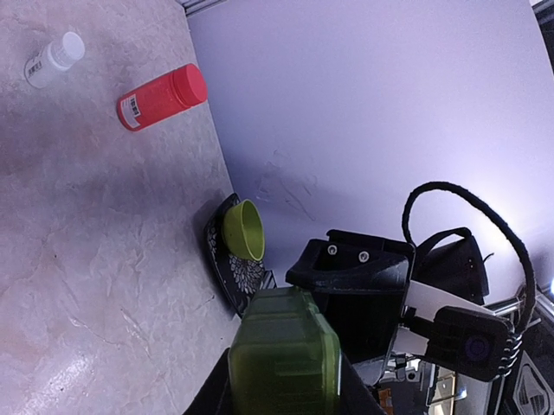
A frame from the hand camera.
Sliding the camera sideways to get the red-orange bottle near (179, 90) out of the shot quickest, which way should it move, right or left? Right.
Someone faces the lens and wants the small white bottle near (62, 52). Starting from the red-orange bottle near (179, 90), which way should they reach, their right or left? Right.
If the two were slid sideways, each keeping its distance from the camera, until they overlapped in the picture, which of the red-orange bottle near (179, 90) or the small white bottle near (62, 52) would be partly hidden? The red-orange bottle.
As a diptych made by cutting this image in two, which panel shows the small white bottle near (62, 52), right or left? Left.
In 'the red-orange bottle near (179, 90) is ___ the camera than the small white bottle near (62, 52)', which phrase, closer to or farther from, would make the sentence right? Farther from.
